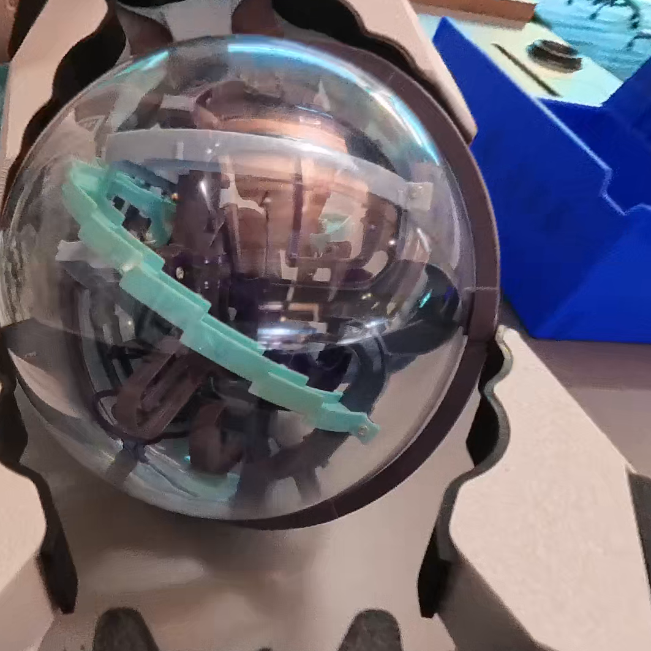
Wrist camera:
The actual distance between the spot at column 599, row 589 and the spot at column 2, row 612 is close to 7.6 centimetres.
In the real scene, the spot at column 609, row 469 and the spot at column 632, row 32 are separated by 579.8 centimetres, point to point.
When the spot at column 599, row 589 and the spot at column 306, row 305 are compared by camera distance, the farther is the spot at column 306, row 305.
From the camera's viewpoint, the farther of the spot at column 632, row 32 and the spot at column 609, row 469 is the spot at column 632, row 32.
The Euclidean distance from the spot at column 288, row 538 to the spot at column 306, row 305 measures 12.7 centimetres.
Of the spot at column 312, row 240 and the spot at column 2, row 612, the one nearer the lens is the spot at column 2, row 612.
